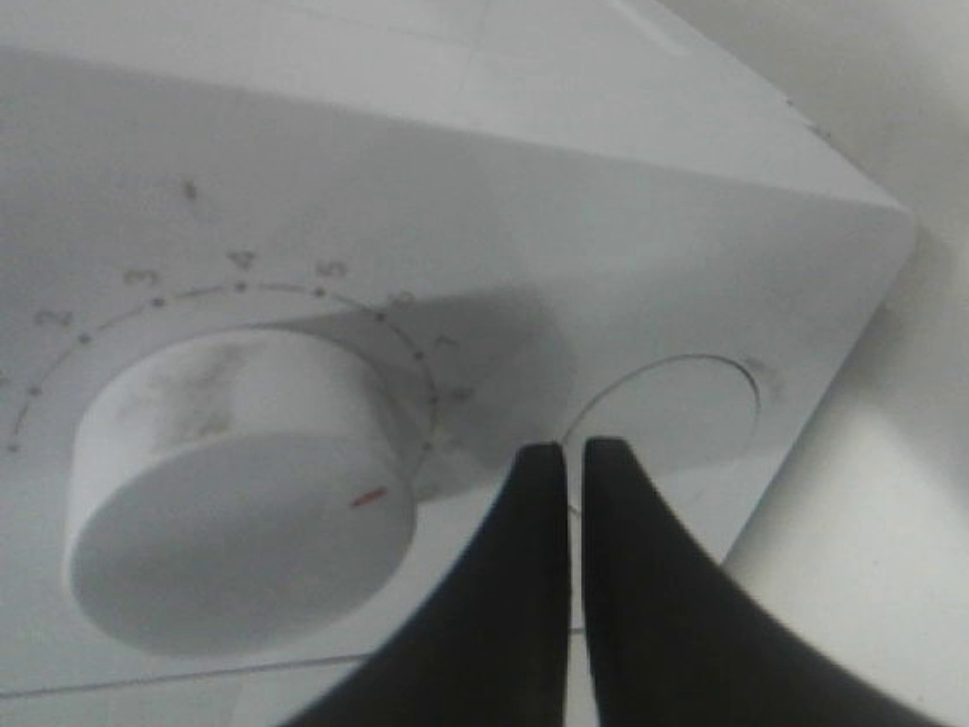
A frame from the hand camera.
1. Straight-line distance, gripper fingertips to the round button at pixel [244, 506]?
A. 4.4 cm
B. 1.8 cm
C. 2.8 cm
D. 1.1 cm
A. 4.4 cm
